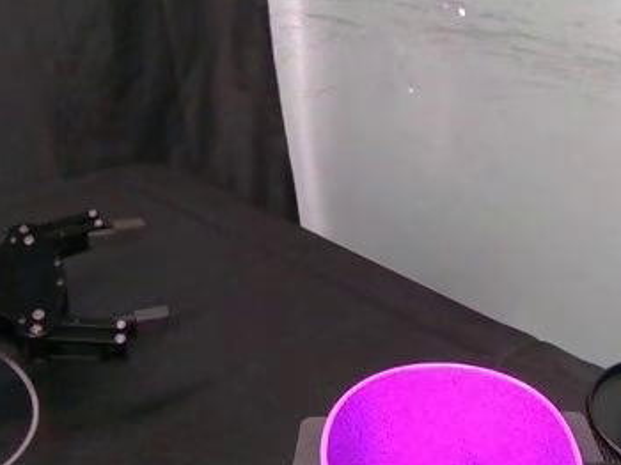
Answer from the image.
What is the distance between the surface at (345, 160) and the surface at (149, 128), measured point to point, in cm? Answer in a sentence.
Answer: The actual distance between the surface at (345, 160) and the surface at (149, 128) is close to 29.8 centimeters.
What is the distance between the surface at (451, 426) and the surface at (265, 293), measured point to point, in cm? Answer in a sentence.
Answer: The actual distance between the surface at (451, 426) and the surface at (265, 293) is close to 45.7 centimeters.
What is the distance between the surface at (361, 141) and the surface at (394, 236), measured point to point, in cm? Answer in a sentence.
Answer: The actual distance between the surface at (361, 141) and the surface at (394, 236) is close to 15.5 centimeters.
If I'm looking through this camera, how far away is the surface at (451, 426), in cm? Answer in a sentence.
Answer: From the lens, the surface at (451, 426) is about 16.5 centimeters away.
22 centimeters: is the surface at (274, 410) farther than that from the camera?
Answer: yep
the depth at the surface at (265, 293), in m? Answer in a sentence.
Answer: The range from the camera to the surface at (265, 293) is 0.616 meters.
